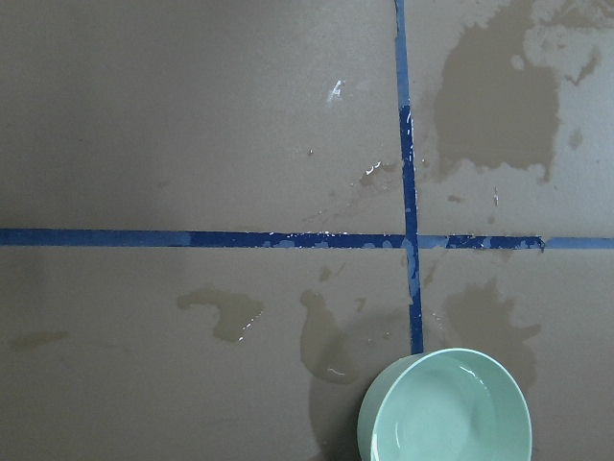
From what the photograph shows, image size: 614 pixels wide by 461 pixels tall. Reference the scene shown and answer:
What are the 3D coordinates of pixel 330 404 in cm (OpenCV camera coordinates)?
(1.5, 11.5, 29.9)

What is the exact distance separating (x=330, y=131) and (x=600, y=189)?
26.3 cm

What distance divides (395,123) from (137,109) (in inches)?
7.17

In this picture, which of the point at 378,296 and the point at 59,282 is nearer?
the point at 59,282

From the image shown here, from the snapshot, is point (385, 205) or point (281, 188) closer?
point (281, 188)

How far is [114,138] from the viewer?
27.0cm

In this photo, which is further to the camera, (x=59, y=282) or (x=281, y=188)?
(x=281, y=188)

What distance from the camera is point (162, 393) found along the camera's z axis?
10.47 inches

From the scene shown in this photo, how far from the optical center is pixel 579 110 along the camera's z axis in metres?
0.402

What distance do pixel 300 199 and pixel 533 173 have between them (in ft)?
0.687

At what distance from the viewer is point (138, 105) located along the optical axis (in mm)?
277

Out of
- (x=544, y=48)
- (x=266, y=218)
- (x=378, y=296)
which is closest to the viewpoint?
(x=266, y=218)

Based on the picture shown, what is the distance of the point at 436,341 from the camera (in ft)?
1.083

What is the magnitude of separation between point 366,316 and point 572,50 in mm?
316

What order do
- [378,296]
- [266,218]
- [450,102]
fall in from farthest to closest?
[450,102] > [378,296] > [266,218]

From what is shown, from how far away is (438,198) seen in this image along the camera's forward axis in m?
0.343

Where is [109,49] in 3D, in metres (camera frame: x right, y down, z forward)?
(-0.122, -0.113, 0.274)

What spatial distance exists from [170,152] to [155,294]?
0.089 meters

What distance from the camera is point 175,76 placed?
0.286 m

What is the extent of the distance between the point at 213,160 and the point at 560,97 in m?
0.314

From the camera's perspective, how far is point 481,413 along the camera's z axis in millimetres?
315

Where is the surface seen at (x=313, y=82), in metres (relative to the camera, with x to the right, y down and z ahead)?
(0.004, -0.107, 0.317)

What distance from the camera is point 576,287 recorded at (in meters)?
0.380
